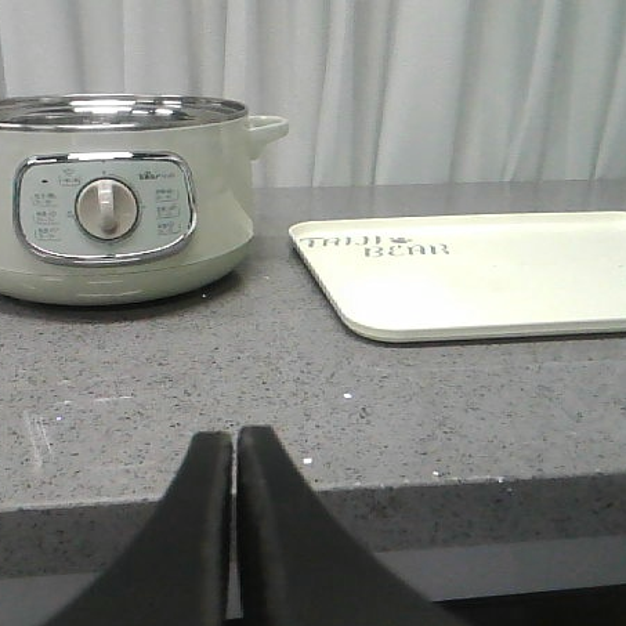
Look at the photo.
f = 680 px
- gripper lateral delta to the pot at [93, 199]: Left: 8.2 cm
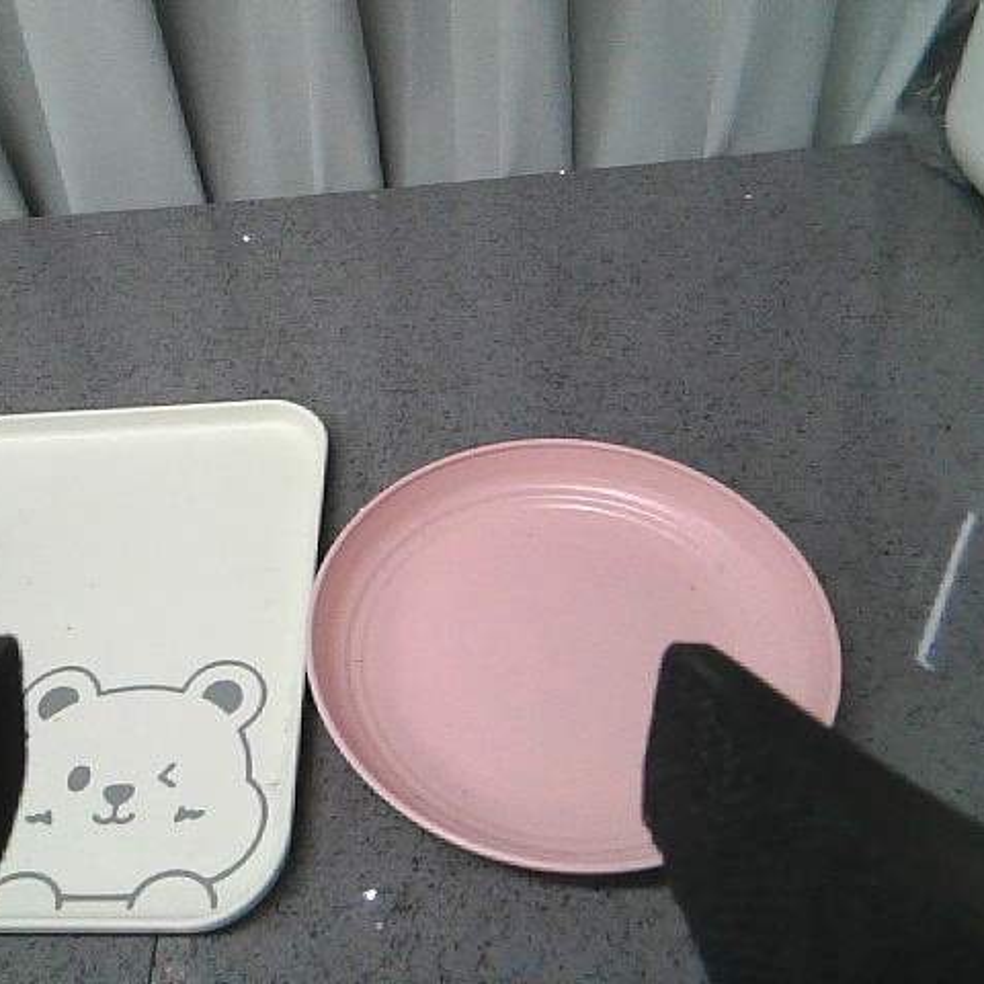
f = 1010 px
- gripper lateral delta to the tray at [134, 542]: Left: 9.7 cm
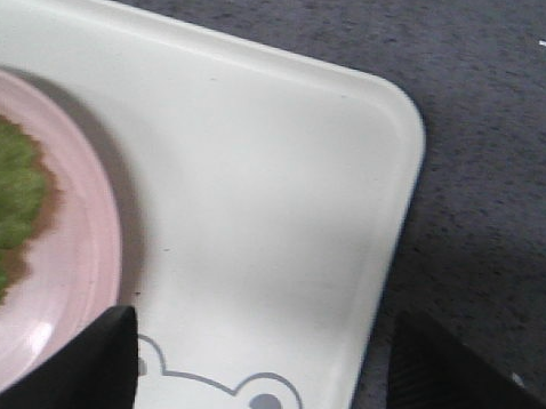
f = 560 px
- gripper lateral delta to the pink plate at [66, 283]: Left: 9.8 cm
